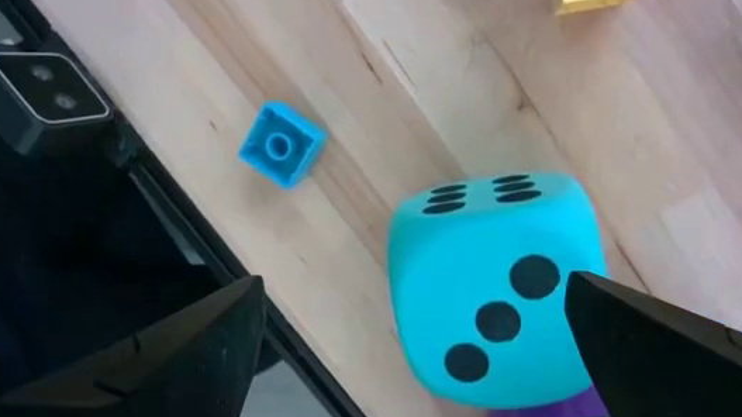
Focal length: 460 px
* **sensor-to-small blue block distance:** 9.2 inches
* **width across the small blue block:** 1.4 inches
* **true distance the teal die at pixel 493,237 to the small blue block at pixel 280,148:** 4.9 inches
